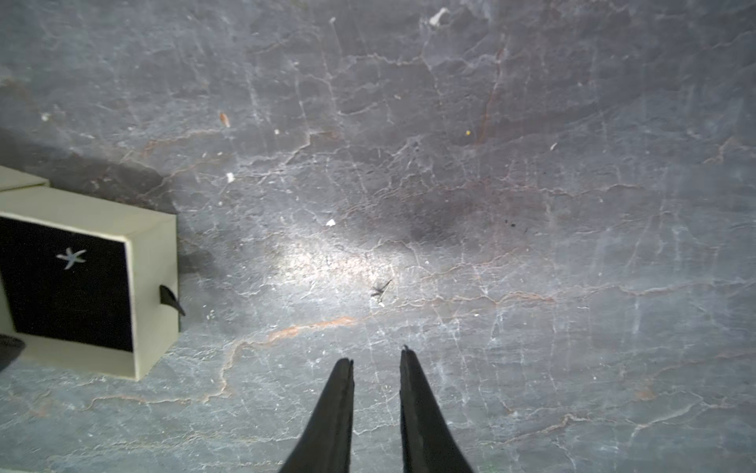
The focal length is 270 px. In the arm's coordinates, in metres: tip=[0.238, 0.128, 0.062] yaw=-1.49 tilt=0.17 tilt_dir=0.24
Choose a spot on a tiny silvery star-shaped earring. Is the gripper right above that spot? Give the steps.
Tiny silvery star-shaped earring: at (72, 257)
Going straight down, the gripper lands at: (376, 295)
Offset right in the image ≈ -0.153 m
Offset up in the image ≈ 0.024 m
Image right, in the arm's axes = (cos(yaw), sin(yaw)) = (cos(-1.49), sin(-1.49)) = (0.081, -0.997)
Image up, in the arm's axes = (-sin(yaw), cos(yaw)) = (0.997, 0.081)
Move = offset right × image right + offset up × image up = -0.153 × (0.081, -0.997) + 0.024 × (0.997, 0.081) = (0.012, 0.154) m
Goal = tip + move = (0.238, 0.128) + (0.012, 0.154) = (0.250, 0.282) m
Length of the move = √(0.012² + 0.154²) = 0.154 m
Lined up (within 0.02 m)? 0.154 ≥ 0.02, so no
